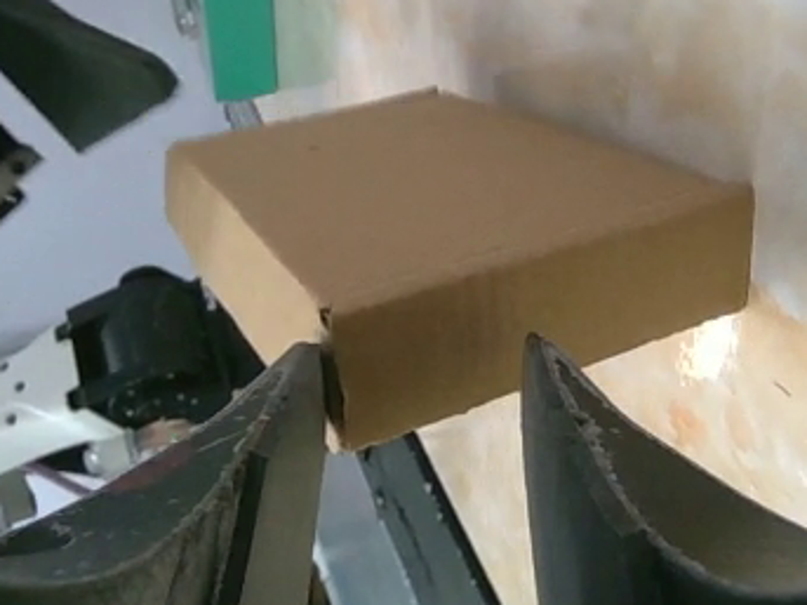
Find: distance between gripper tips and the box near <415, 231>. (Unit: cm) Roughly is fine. 3 cm
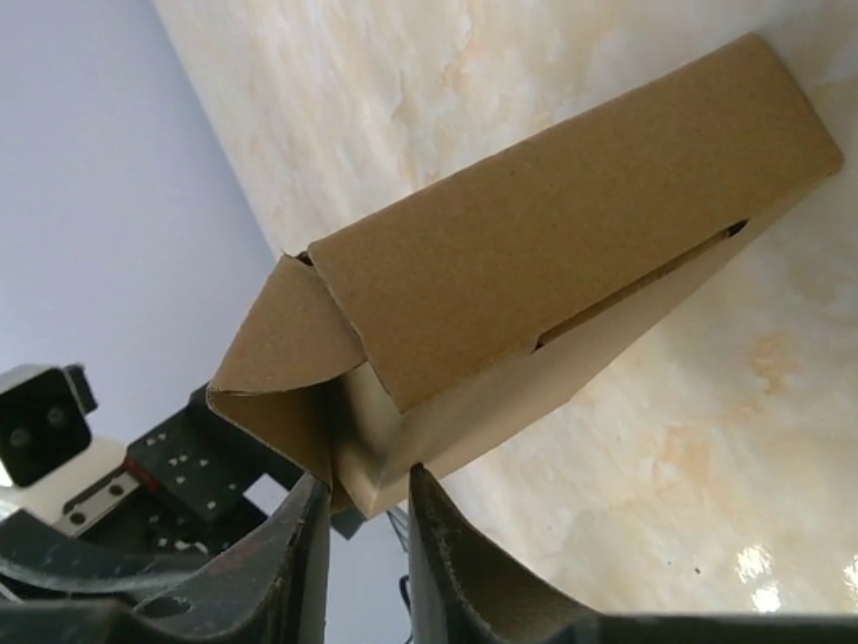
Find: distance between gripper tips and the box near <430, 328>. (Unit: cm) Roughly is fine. 7 cm
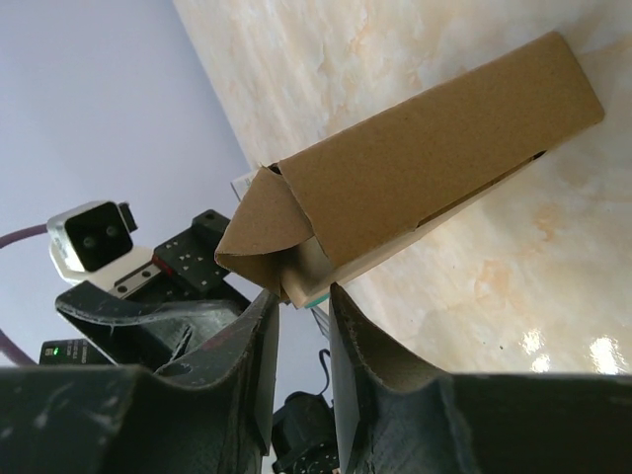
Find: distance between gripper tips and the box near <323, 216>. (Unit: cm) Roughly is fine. 6 cm
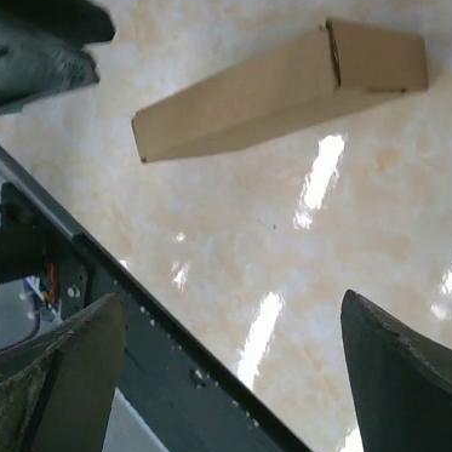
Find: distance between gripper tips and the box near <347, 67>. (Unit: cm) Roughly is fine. 10 cm
